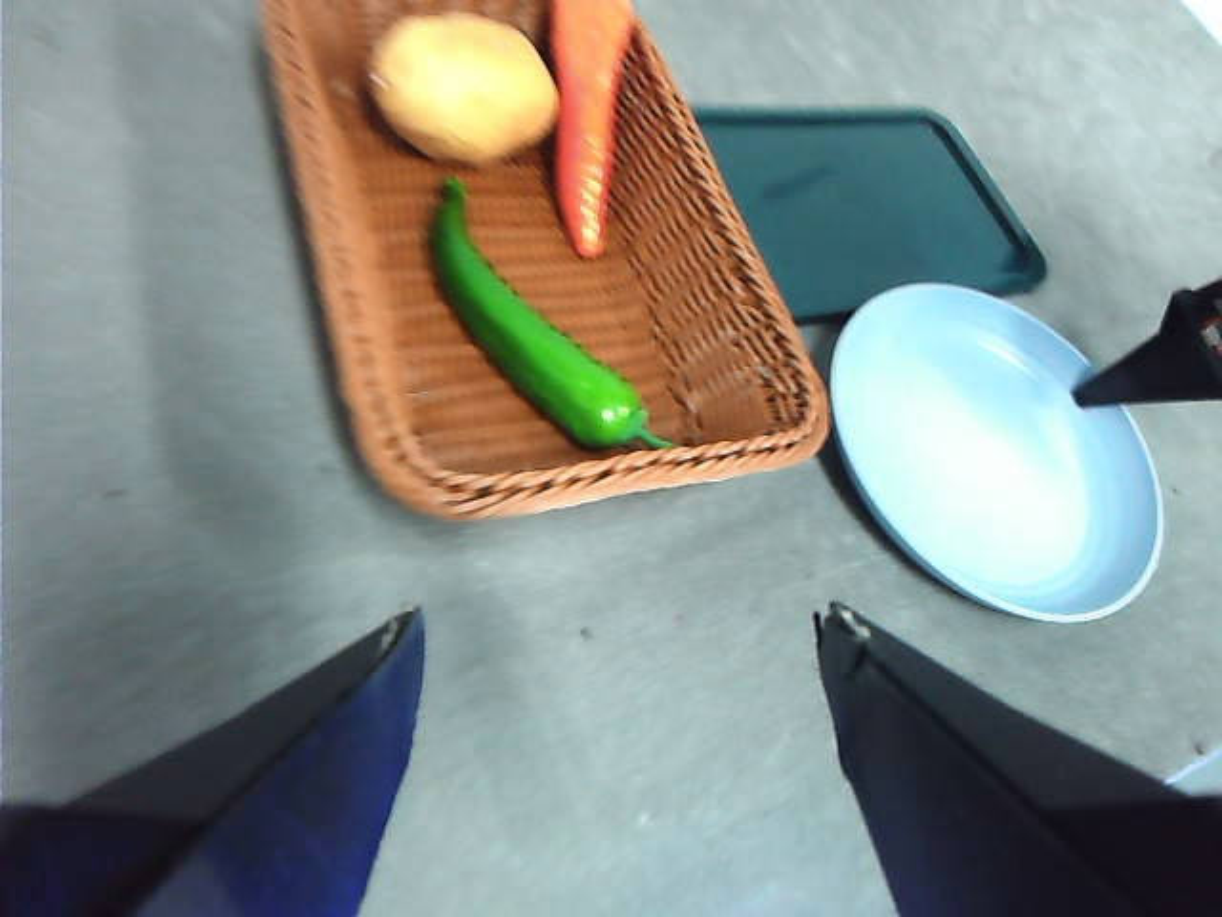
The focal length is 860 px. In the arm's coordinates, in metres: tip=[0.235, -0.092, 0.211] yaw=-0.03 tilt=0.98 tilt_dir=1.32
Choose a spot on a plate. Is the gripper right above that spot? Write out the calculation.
Plate: pixel (993, 449)
Where the gripper would land: (441, 856)
Error right in the picture ≈ 0.277 m
Error up in the picture ≈ 0.219 m
Picture right, in the arm's axes = (cos(yaw), sin(yaw)) = (cos(-0.03), sin(-0.03)) = (1.000, -0.030)
Picture up, in the arm's axes = (-sin(yaw), cos(yaw)) = (0.030, 1.000)
Move = error right × picture right + error up × picture up = 0.277 × (1.000, -0.030) + 0.219 × (0.030, 1.000) = (0.284, 0.211) m
New position = tip + move = (0.235, -0.092) + (0.284, 0.211) = (0.519, 0.119) m
Length of the move = √(0.284² + 0.211²) = 0.354 m
Lined up (within 0.02 m)? 0.354 ≥ 0.02, so no
